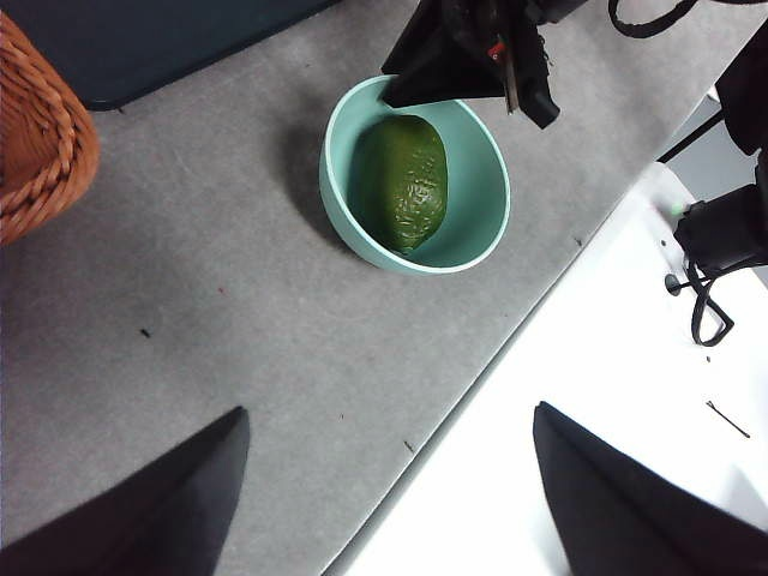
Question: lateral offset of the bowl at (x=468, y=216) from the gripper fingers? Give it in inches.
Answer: 1.9 inches to the right.

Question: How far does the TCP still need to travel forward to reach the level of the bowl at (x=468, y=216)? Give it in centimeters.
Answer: 24.1 centimeters.

